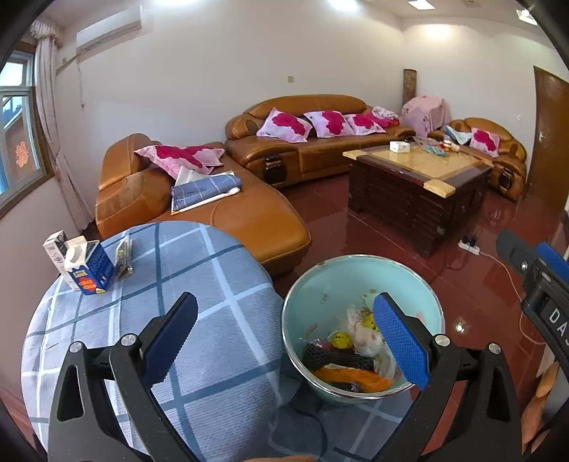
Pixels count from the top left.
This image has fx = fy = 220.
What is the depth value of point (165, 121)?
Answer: It's about 193 centimetres away.
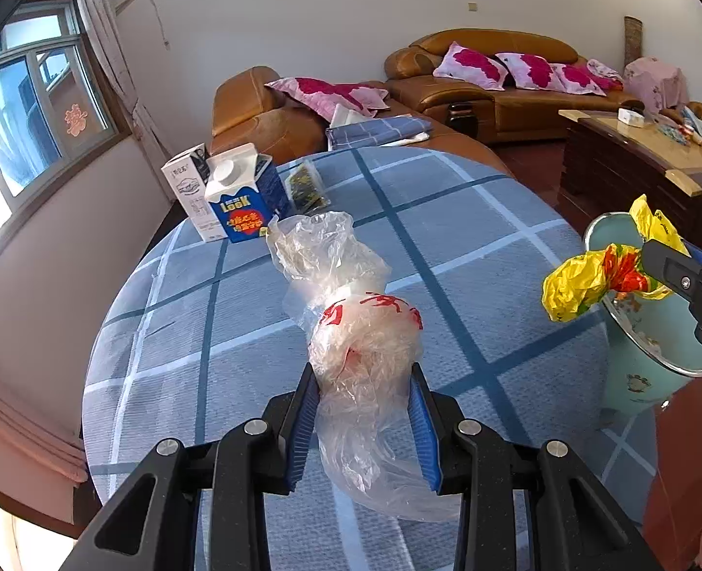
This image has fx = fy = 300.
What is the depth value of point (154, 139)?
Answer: It's about 177 centimetres away.
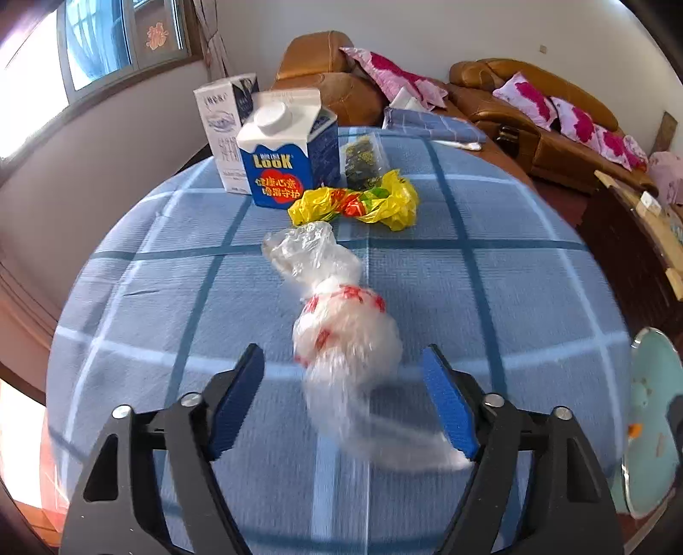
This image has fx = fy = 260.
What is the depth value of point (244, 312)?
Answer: It's about 18 centimetres away.
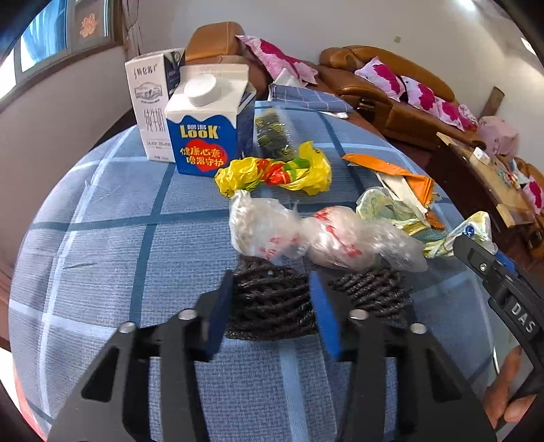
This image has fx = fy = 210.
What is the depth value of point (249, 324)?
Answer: It's about 10 centimetres away.
